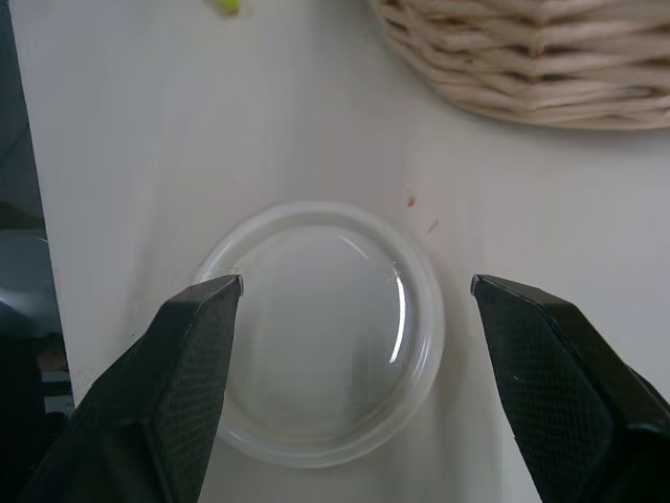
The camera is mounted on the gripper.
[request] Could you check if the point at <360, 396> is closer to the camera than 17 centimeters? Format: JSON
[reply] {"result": true}
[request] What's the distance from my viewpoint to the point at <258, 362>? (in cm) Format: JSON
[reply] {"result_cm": 13.6}
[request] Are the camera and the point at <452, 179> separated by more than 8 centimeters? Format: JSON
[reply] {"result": true}
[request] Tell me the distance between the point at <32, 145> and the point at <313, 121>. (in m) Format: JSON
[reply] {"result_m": 0.164}
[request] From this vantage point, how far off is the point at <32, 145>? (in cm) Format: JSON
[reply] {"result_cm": 22.6}
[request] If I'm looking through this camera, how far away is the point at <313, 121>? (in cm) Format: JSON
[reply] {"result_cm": 17.7}
